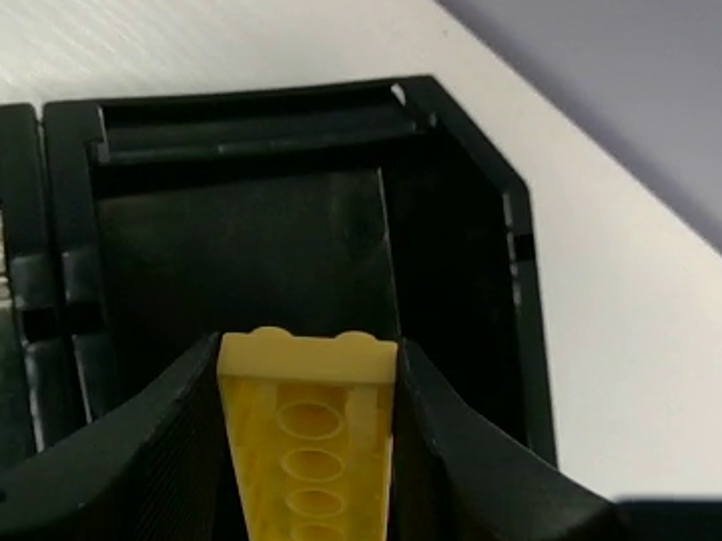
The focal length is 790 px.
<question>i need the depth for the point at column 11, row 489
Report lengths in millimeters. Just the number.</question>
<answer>78</answer>
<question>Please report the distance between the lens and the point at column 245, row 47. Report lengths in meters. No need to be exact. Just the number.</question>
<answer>0.26</answer>
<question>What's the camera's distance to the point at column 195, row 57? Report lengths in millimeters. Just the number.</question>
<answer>255</answer>
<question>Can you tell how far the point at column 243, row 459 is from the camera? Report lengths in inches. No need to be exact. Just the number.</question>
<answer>6</answer>
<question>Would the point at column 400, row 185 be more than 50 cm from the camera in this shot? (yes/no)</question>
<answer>no</answer>
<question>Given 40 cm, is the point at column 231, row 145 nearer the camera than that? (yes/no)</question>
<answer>yes</answer>
